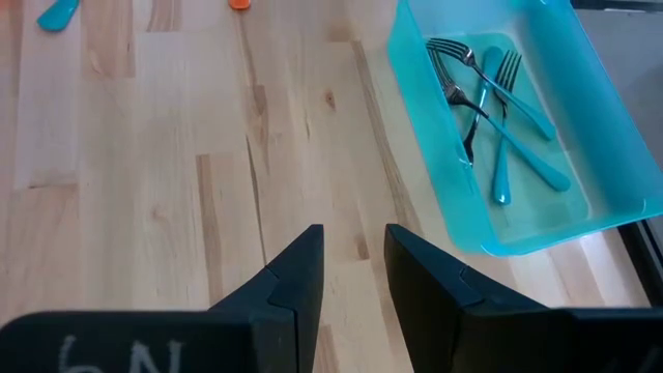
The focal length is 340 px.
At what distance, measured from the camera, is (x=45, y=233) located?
0.245 metres

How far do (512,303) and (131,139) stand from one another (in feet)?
0.983

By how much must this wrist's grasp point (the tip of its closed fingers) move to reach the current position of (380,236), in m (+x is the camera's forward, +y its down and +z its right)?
(0.185, 0.026, 0.035)

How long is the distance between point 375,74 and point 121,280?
290 mm

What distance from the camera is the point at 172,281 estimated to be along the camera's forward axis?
0.252m

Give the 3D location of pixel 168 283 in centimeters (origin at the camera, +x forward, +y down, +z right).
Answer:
(25.1, 7.4, -11.9)

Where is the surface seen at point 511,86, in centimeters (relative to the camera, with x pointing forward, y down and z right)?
(36.9, -10.8, 20.2)

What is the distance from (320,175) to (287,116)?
0.210 feet

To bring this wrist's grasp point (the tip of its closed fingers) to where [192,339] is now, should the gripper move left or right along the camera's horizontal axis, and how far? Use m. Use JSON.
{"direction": "left", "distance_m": 0.024}

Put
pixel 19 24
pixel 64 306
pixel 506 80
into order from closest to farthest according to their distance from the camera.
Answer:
pixel 64 306 < pixel 19 24 < pixel 506 80

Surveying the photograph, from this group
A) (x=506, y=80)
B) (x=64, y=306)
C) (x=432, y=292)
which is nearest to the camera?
(x=432, y=292)

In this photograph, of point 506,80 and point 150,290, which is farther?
point 506,80

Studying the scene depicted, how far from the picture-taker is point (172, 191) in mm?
272

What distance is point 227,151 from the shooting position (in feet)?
0.955

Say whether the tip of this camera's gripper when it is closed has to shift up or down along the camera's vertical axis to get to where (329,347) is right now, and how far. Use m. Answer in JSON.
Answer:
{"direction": "down", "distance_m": 0.107}

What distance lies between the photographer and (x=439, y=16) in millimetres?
345

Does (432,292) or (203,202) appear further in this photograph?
(203,202)

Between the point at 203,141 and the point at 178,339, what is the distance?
278 mm

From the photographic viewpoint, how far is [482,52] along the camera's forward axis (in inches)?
15.05

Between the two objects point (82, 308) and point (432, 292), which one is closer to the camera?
point (432, 292)

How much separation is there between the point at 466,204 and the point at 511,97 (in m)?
0.167

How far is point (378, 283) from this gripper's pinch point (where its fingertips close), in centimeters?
18.6

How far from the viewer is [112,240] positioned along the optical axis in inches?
9.94

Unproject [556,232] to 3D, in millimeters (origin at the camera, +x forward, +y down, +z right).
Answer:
(328, 47, 225)

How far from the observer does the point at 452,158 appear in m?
0.276

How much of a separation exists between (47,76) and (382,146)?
0.296 metres

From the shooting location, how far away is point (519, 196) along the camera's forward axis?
33.4cm
